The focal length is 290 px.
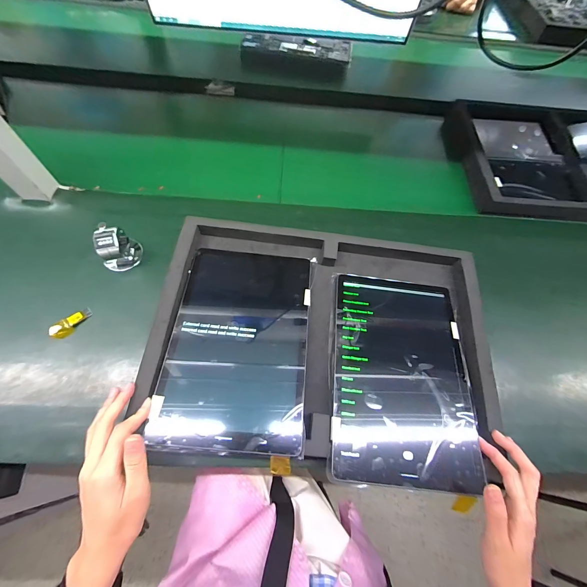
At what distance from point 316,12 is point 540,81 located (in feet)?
3.178

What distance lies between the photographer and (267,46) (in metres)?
0.674

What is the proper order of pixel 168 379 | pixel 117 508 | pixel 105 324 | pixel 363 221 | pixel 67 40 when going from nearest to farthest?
pixel 117 508 < pixel 168 379 < pixel 105 324 < pixel 363 221 < pixel 67 40

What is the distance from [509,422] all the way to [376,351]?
225 mm

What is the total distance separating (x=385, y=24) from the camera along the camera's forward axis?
22.02 inches

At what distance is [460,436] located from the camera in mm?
336

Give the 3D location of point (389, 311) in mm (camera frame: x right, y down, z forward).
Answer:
(137, 25, 410)

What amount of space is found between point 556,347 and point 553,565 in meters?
0.838

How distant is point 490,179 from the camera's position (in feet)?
1.736

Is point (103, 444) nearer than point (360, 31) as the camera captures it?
Yes

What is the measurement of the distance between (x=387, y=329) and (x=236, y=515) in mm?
382

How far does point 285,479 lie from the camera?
523 mm

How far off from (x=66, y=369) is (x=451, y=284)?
545 millimetres

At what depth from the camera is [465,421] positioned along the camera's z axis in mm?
346

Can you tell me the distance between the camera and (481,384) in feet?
1.216

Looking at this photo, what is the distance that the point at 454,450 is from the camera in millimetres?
328

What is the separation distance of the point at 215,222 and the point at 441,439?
1.337 ft

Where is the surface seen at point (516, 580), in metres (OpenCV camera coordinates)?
(0.212, 0.272, 0.274)

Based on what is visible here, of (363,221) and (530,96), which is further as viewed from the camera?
(530,96)

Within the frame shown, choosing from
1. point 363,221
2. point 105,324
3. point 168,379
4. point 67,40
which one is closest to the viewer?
point 168,379

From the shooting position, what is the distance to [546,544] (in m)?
0.840

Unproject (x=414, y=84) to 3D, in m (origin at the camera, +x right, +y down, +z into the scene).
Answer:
(0.498, -0.861, 1.189)

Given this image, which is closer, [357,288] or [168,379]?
[168,379]
